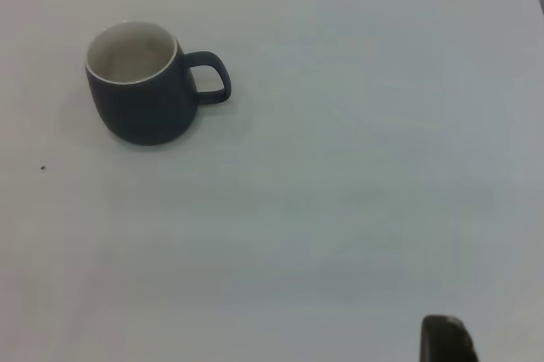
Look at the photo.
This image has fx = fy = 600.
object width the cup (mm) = 98
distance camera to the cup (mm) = 519
